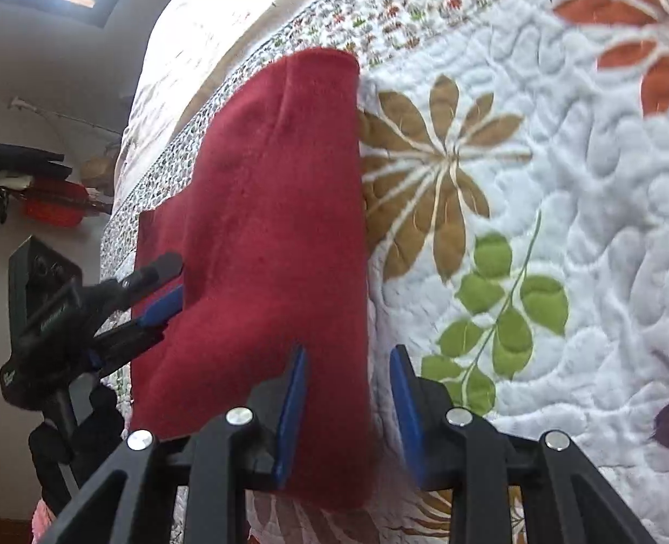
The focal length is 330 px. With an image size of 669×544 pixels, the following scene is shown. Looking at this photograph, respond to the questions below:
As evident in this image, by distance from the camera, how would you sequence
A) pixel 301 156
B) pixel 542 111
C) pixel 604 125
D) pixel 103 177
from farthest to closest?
pixel 103 177 → pixel 301 156 → pixel 542 111 → pixel 604 125

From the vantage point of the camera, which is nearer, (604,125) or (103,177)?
(604,125)

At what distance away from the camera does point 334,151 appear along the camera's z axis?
179mm

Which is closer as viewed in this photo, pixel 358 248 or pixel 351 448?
pixel 351 448

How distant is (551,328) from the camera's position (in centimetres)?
12.0

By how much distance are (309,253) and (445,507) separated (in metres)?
0.149

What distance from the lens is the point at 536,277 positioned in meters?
0.129

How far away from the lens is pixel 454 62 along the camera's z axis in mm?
175

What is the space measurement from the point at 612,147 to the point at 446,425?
132mm

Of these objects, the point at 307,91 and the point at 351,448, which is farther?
the point at 307,91

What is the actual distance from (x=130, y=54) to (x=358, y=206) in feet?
7.559

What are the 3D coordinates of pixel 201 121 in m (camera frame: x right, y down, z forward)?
(-0.195, -0.219, 0.420)

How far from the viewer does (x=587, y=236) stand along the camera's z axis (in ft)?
0.372

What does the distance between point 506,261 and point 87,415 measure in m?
0.272

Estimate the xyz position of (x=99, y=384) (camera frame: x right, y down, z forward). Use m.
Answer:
(-0.174, 0.082, 0.188)

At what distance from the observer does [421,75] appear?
0.191 meters

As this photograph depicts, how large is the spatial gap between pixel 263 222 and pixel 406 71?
148mm

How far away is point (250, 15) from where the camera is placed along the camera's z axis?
0.391 meters

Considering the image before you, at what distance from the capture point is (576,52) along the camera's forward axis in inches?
4.05

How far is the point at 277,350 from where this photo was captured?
14.7cm

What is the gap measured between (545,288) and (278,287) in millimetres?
125

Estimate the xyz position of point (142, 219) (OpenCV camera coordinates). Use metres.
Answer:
(-0.258, -0.070, 0.388)

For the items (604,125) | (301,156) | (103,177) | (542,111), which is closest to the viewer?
(604,125)
